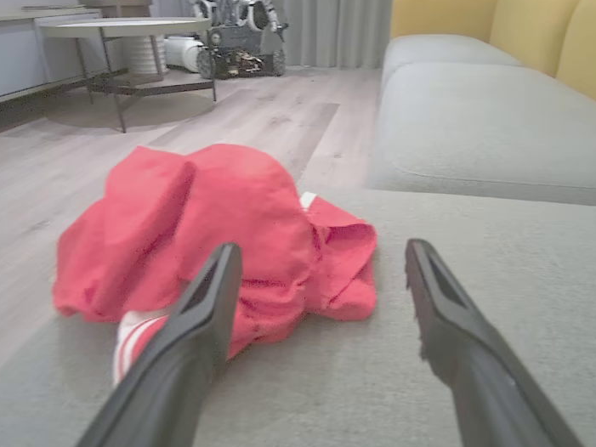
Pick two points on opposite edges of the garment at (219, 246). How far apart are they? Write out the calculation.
Physical span ≈ 22.6 cm
Edges: (58, 274), (364, 221)
Apparent span = √((364 - 58)² + (274 - 221)²) = 311 px
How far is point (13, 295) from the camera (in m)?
0.89
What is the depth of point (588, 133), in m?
0.73
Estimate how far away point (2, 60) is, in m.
1.86
